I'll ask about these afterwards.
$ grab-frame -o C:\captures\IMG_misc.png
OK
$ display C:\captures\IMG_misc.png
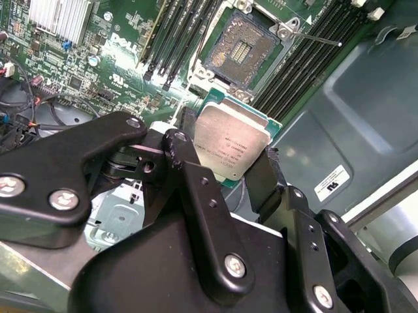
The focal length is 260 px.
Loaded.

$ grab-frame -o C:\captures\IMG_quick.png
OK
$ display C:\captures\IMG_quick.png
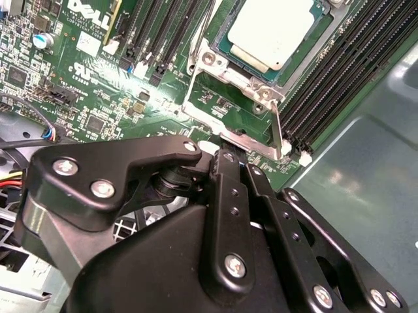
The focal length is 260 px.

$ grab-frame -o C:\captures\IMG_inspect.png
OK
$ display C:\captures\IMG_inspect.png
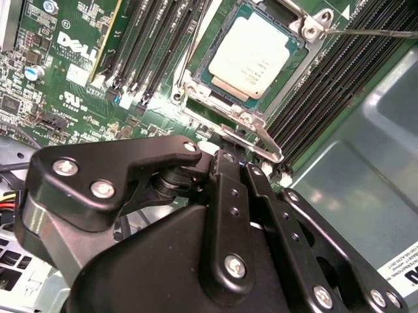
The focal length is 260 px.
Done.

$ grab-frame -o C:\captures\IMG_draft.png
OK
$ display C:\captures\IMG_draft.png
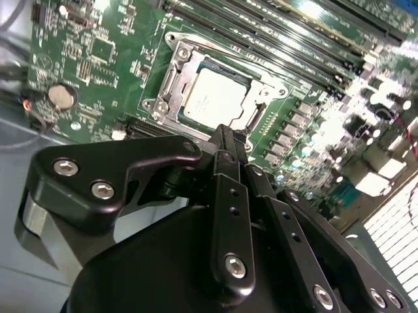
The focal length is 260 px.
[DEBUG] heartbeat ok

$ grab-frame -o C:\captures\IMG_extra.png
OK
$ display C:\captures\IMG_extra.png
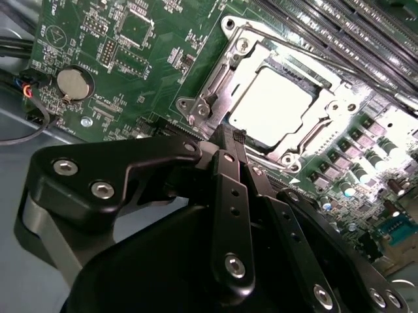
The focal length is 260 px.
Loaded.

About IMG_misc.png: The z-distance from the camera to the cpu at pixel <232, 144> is 5.8 in.
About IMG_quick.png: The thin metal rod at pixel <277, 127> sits 7.3 in from the camera.
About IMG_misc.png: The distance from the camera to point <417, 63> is 7.2 in.
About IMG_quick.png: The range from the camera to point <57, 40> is 6.5 in.
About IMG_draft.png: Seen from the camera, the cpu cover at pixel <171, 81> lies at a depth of 7.8 in.
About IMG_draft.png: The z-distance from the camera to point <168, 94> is 8.1 in.
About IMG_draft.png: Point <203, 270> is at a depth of 2.5 in.
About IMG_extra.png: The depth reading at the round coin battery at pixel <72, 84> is 6.3 in.
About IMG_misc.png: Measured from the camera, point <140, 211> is 10.3 in away.
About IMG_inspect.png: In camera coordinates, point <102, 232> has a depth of 2.7 in.
